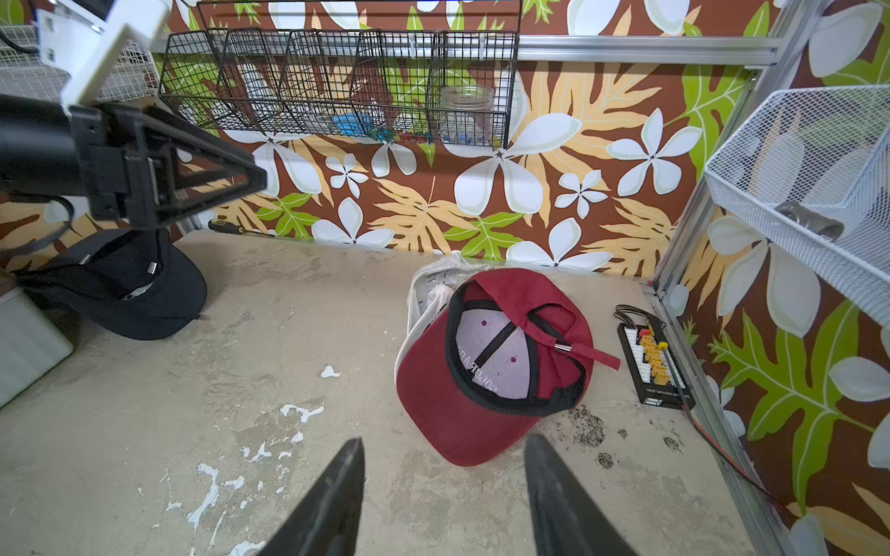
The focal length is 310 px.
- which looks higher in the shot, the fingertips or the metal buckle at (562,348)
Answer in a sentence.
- The metal buckle at (562,348) is higher in the shot.
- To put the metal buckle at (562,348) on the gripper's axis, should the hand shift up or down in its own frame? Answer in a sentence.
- For pointing at the metal buckle at (562,348), the required vertical shift in gripper coordinates is down.
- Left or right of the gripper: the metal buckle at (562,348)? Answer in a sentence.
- In the photo, the metal buckle at (562,348) is found to the right of the gripper.
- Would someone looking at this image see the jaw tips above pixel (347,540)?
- Yes.
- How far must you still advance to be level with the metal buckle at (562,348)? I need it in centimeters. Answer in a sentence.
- The fingertips would draw level with the metal buckle at (562,348) after a forward move of 26.5 cm.
